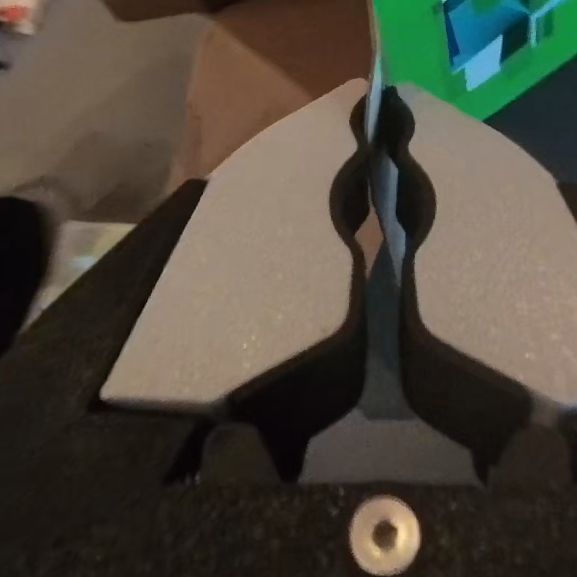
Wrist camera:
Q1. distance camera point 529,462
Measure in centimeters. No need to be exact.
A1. 6 cm

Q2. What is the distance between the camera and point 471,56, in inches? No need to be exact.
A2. 6 in

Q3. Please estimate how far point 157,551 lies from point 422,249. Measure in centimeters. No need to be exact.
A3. 5 cm

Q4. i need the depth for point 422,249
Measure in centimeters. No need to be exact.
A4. 8 cm

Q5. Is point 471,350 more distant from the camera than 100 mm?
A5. no

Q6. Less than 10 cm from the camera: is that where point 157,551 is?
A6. yes

